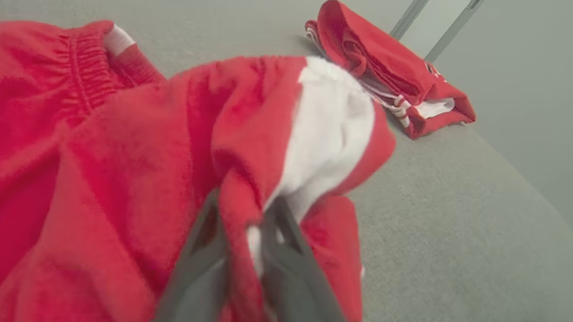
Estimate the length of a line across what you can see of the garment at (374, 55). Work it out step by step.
Real size ~ 19.0 cm
Edge pixels: (322, 5), (447, 125)
Size in pixels = sqrt((447 - 322)**2 + (125 - 5)**2) = 173 px
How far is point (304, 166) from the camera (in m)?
0.093
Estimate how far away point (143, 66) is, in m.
0.205
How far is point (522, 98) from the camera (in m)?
0.972
